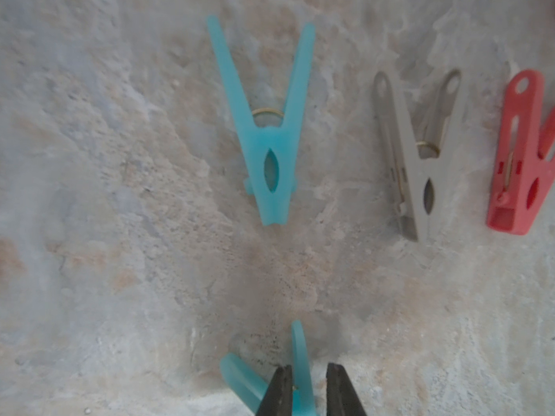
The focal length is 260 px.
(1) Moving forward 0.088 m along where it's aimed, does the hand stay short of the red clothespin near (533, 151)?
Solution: No.
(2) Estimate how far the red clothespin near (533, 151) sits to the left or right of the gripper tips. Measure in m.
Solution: 0.082 right
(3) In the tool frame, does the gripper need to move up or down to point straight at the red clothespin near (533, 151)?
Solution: up
